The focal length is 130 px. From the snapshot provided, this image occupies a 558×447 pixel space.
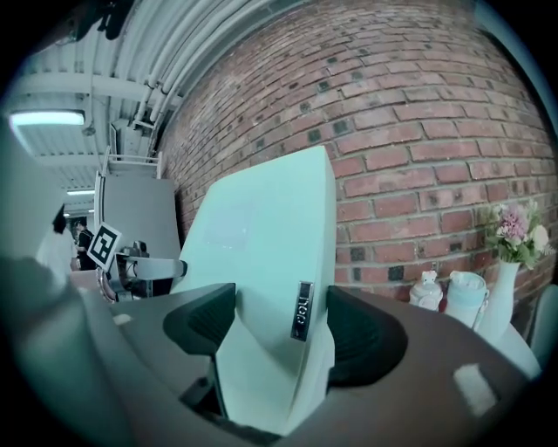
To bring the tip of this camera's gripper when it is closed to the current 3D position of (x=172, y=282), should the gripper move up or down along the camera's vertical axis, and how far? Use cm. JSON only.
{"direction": "down", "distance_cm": 3.8}

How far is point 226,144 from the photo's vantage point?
0.544 meters

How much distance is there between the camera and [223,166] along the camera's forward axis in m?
0.563

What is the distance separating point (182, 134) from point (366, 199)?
1.409m

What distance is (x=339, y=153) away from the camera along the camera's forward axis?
12.27 inches

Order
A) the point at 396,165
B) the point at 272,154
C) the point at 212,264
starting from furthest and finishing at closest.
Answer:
the point at 272,154, the point at 396,165, the point at 212,264

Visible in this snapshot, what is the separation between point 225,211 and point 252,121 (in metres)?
0.509

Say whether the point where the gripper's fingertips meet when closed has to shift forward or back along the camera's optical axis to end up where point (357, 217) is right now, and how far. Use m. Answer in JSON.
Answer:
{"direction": "forward", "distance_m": 0.201}

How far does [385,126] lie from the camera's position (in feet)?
0.778

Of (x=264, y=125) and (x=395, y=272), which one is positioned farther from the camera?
(x=264, y=125)

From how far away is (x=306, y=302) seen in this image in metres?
0.071

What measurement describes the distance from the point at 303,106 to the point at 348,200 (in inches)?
13.14

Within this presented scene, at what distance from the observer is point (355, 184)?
30.2 cm

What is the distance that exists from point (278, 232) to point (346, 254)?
30.1cm

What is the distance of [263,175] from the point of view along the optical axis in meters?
0.125

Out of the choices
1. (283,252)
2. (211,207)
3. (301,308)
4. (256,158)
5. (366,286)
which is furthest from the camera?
(256,158)

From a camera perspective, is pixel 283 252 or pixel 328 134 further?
pixel 328 134

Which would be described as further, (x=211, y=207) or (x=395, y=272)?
(x=395, y=272)

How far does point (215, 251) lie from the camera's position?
12.1cm

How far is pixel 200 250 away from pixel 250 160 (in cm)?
43.2

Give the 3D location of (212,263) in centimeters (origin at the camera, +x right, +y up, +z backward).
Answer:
(-6.8, -4.2, -11.9)

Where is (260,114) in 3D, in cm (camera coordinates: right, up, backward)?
(-8.1, 41.7, -43.0)

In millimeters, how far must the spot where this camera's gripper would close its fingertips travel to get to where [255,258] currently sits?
28

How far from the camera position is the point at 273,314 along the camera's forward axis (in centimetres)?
7.7

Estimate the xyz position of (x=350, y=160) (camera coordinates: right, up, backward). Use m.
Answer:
(0.179, 0.158, -0.300)

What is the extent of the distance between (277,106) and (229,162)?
304 millimetres

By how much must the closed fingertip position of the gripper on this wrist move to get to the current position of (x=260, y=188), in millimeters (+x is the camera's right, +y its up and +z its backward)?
(-12, 84, -14)
